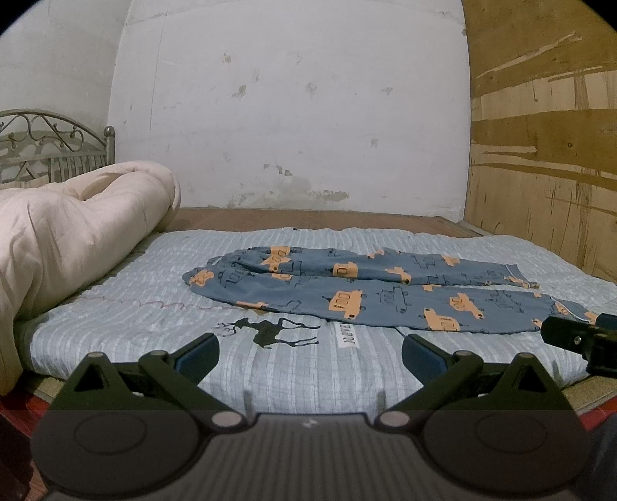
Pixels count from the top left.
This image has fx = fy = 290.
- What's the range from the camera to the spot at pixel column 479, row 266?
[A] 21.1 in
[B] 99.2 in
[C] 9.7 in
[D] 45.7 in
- A
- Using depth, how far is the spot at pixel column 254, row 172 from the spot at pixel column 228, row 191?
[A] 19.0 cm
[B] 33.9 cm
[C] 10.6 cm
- A
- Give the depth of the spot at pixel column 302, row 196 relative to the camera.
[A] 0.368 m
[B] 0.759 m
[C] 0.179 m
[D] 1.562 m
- D
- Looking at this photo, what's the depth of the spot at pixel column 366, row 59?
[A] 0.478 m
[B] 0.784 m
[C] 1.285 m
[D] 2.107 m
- C
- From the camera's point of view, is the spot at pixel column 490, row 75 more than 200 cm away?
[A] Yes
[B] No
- B
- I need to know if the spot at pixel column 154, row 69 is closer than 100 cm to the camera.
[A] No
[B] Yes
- A
